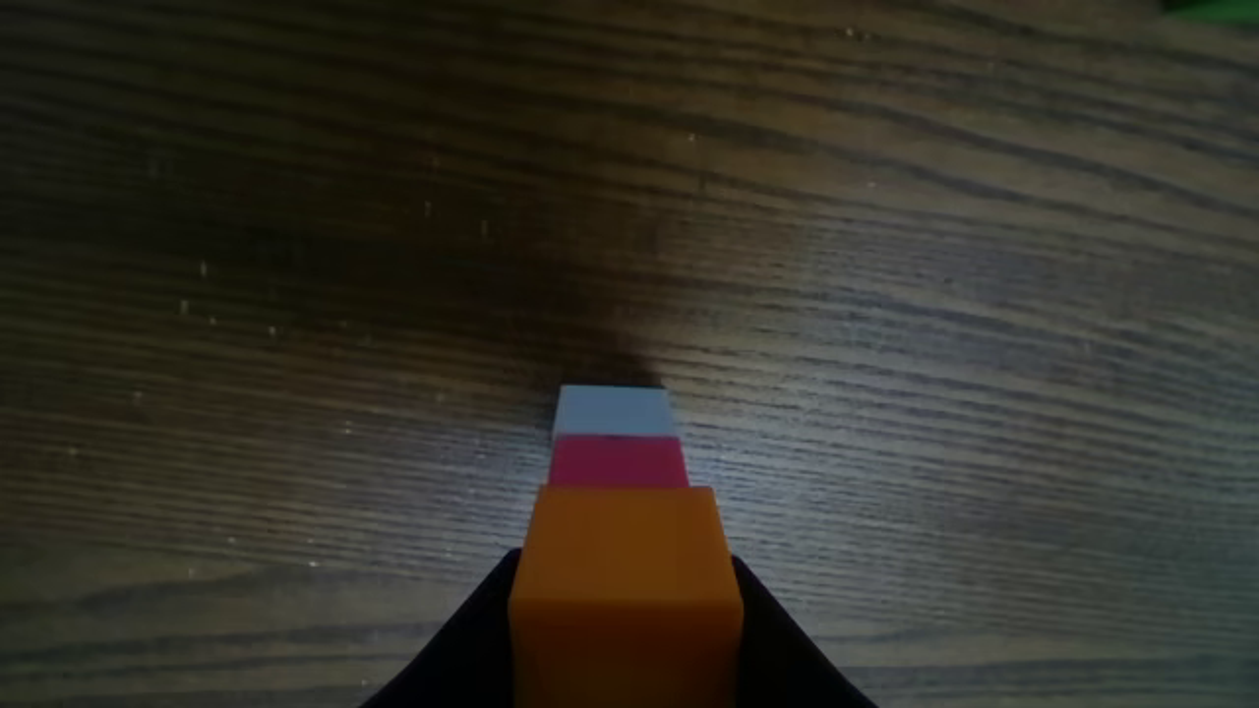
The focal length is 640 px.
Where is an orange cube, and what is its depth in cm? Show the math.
Position in the image: (626, 606)
Opposite edges: (512, 596), (738, 596)
Span in pixels = 738 − 512 = 226 px
True span ≈ 2.8 cm
Distance = focal length × true span / span in pixels = 640 × 2.8 / 226 = 7.9 cm
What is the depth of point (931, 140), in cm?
14.1
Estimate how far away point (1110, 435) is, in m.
0.163
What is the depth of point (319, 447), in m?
0.160
